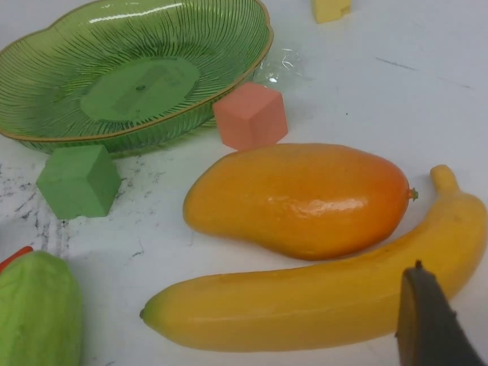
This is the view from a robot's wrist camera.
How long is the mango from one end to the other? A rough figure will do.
About 11cm.
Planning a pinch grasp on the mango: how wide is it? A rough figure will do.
About 6cm.
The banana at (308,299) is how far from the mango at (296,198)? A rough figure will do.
About 5cm.
